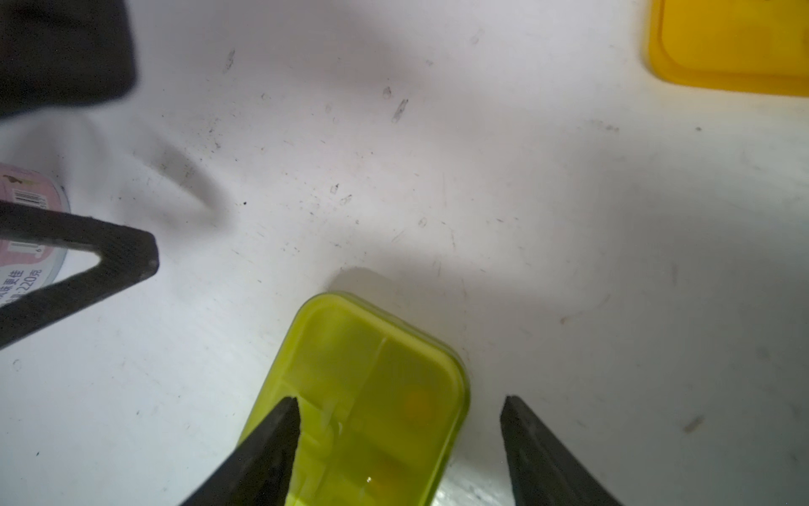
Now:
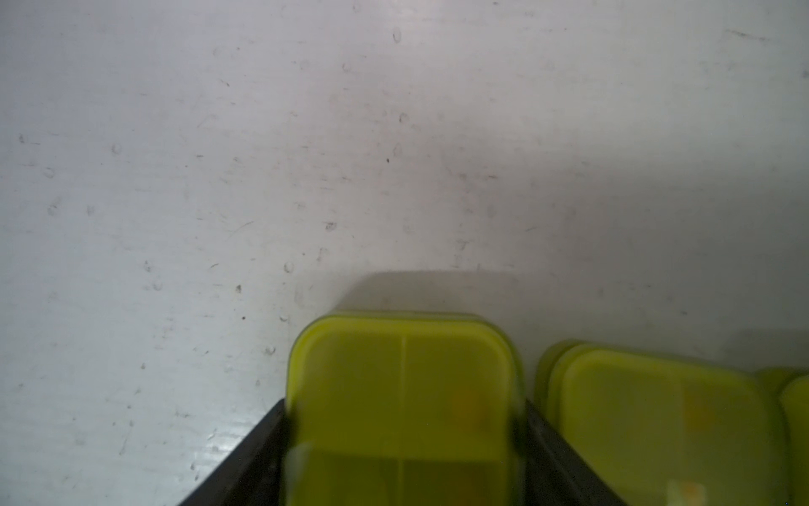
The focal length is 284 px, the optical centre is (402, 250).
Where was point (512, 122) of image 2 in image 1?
out of view
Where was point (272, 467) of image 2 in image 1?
on the gripper
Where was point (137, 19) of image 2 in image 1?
out of view
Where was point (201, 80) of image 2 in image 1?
out of view
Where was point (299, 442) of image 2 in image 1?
moved
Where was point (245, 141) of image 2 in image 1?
out of view
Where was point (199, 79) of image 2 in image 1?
out of view
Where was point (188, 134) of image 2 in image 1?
out of view
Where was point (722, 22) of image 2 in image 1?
out of view
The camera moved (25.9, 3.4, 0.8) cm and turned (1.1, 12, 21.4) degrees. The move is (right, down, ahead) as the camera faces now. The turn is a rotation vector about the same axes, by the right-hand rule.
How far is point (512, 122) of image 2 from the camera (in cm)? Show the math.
Same point in image 1: out of view, so can't triangulate
Depth ≈ 11.5 cm
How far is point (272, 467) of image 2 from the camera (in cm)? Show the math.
Same point in image 1: it moves with the camera, so can't triangulate
Depth ≈ 7.9 cm
